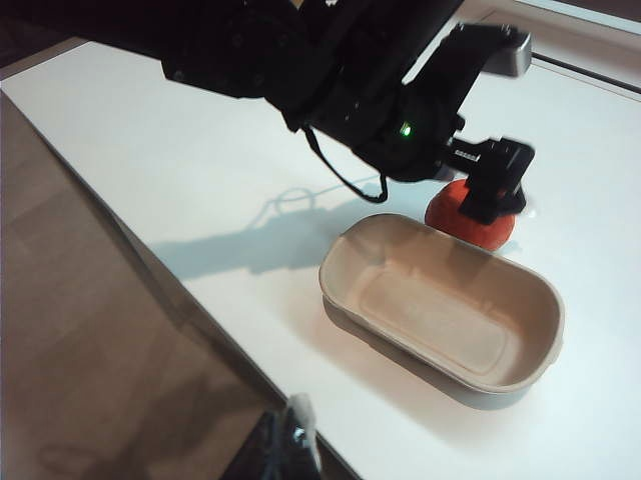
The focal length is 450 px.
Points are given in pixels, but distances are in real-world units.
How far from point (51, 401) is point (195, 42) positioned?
3.957ft

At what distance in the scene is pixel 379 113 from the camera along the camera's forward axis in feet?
0.970

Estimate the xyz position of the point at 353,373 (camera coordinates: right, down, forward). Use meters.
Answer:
(0.022, 0.111, 0.374)

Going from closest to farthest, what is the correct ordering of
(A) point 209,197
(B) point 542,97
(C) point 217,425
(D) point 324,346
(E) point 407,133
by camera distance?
(E) point 407,133
(D) point 324,346
(A) point 209,197
(B) point 542,97
(C) point 217,425

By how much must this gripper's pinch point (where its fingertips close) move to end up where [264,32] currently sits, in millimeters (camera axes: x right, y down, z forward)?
(-23, -144, 142)

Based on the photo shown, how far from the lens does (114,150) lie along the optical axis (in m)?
0.608

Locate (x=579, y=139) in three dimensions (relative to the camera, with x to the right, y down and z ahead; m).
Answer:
(0.293, -0.115, 0.530)

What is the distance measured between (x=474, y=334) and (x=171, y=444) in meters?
0.890

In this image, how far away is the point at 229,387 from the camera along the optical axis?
3.615 feet

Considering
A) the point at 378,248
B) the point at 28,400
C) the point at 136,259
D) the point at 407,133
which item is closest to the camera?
the point at 407,133

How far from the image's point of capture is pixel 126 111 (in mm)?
669

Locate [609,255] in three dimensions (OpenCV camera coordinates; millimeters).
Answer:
(262, 16, 424)

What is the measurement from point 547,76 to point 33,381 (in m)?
1.329

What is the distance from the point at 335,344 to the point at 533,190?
272 mm

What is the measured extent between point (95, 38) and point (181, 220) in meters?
0.305

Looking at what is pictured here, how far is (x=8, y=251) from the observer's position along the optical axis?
1490 millimetres

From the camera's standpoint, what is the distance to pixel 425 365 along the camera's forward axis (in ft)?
1.224

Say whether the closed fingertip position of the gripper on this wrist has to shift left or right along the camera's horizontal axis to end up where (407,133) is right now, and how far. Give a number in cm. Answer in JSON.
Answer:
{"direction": "right", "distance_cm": 6.5}

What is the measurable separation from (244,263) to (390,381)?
187mm

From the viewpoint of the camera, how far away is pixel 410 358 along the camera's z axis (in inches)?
14.89

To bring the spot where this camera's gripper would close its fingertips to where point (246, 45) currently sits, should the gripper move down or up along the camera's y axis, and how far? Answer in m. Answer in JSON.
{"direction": "up", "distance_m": 0.138}

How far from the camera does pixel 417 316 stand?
1.314 ft

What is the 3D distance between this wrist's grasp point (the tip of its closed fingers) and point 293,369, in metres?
0.295

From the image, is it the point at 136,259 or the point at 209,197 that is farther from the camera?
the point at 136,259

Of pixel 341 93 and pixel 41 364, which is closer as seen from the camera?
pixel 341 93

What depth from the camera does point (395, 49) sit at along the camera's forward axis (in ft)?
0.859

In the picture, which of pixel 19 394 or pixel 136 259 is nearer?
pixel 19 394
